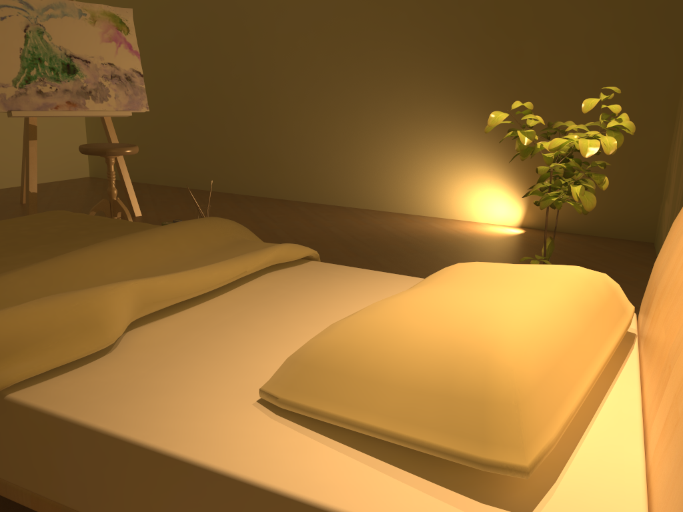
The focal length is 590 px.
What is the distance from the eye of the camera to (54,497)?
1019 mm

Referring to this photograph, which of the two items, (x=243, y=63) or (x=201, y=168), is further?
(x=201, y=168)

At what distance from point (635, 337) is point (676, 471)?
0.72 metres

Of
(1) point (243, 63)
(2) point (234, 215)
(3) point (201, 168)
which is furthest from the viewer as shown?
(3) point (201, 168)

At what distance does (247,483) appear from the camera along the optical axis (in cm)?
82

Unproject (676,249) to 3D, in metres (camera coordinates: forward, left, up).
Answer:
(1.25, -0.71, 0.01)

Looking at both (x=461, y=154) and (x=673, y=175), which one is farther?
(x=461, y=154)

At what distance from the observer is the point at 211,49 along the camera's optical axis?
5134 mm

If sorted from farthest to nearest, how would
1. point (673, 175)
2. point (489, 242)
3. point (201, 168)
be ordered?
point (201, 168) → point (489, 242) → point (673, 175)

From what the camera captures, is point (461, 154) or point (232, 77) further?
point (232, 77)

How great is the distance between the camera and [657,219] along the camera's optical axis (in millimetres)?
3980

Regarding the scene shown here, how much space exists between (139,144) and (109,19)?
5.80ft

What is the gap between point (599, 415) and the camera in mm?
1020

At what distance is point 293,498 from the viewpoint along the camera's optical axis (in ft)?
2.59

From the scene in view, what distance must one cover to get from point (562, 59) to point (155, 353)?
146 inches

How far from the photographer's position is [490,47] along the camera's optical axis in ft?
13.7

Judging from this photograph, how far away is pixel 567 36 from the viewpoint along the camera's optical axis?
396 cm

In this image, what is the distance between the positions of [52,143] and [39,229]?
13.5 feet

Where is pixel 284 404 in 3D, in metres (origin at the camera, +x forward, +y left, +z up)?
(0.97, 0.09, -0.24)

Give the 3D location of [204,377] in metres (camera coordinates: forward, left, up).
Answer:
(1.11, 0.26, -0.23)

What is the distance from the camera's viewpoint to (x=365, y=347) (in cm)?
97

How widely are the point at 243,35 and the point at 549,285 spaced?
446 cm

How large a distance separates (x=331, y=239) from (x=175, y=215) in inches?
51.7
